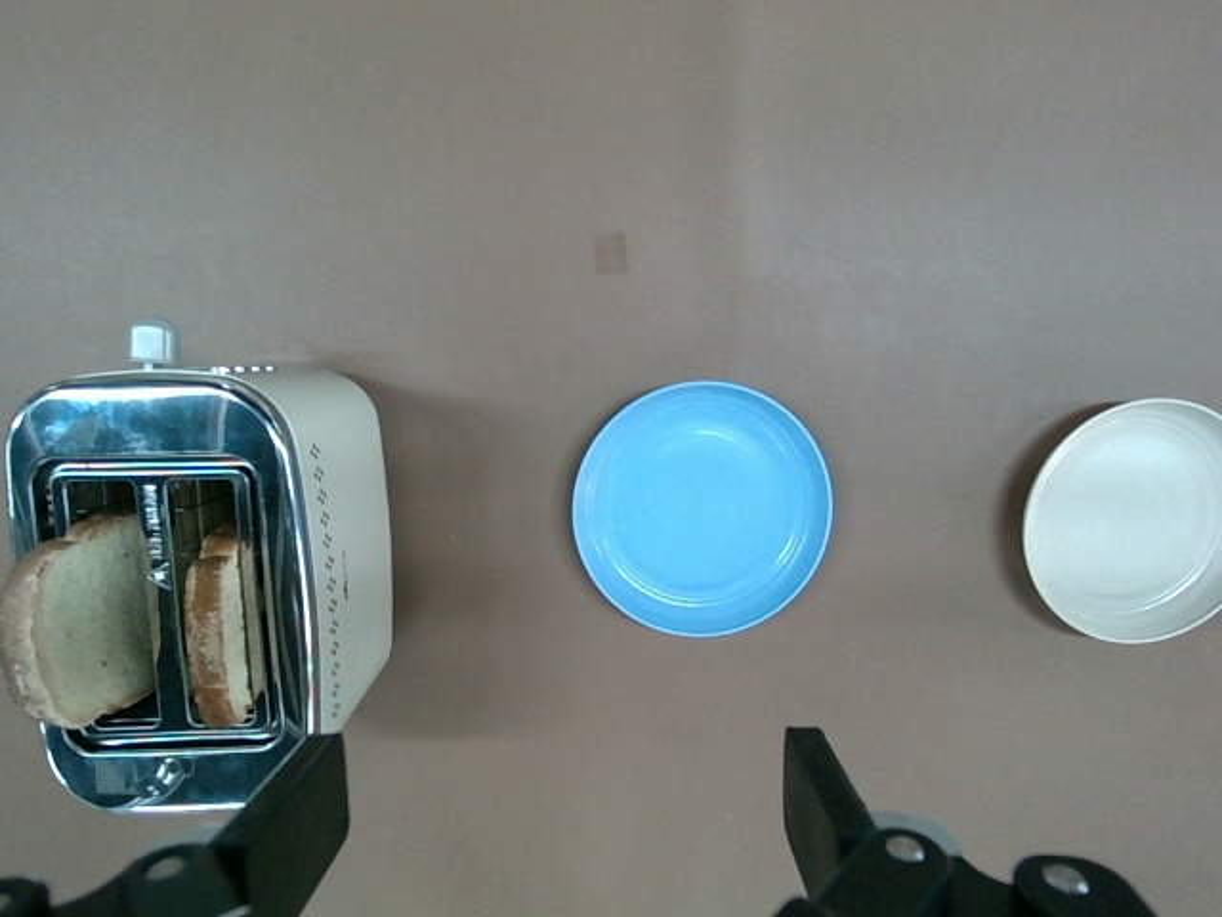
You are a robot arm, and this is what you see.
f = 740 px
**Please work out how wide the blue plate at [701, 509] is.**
I'd say 19.8 cm.

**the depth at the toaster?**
The camera is 44.4 cm from the toaster.

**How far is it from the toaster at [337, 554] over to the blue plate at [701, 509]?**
Close to 26.9 cm.

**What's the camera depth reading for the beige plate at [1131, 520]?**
57.9 cm or so.

